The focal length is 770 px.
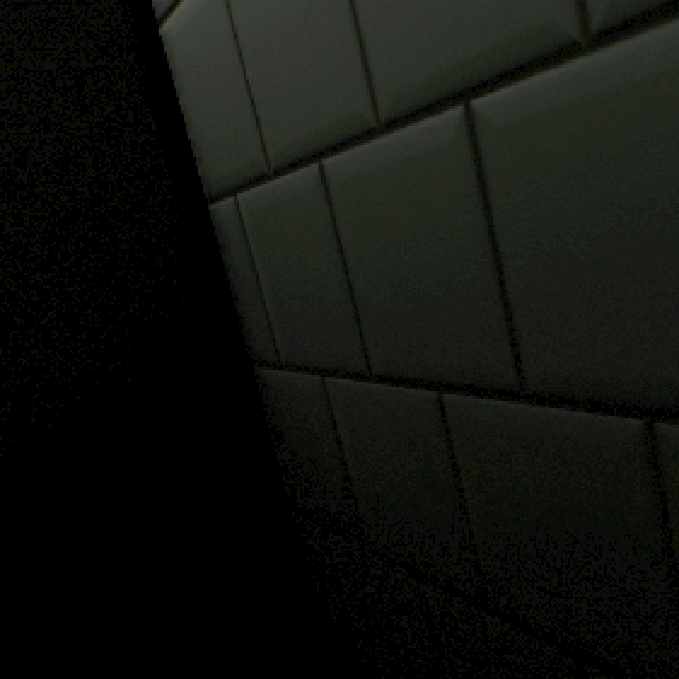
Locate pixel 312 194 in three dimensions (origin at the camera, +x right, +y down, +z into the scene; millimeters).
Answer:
(-31, -159, 880)

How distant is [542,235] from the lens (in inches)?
23.5

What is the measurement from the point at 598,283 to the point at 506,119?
14 cm

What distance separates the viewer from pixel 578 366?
23.6 inches

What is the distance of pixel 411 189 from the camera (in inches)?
28.3

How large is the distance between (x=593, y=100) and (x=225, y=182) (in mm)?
646

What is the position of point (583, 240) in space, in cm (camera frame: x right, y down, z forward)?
(17, -7, 56)

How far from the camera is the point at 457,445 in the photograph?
0.77 meters

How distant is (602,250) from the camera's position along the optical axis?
551 mm

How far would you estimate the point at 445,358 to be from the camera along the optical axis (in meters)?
0.75

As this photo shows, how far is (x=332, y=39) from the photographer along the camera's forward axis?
0.76m

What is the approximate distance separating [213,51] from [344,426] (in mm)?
498

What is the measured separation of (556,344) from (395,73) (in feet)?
0.90

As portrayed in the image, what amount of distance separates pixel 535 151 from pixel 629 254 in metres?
0.11

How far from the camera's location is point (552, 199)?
58 cm

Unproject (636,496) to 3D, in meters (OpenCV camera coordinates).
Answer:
(0.22, 0.12, 0.59)

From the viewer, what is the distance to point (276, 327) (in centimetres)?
108
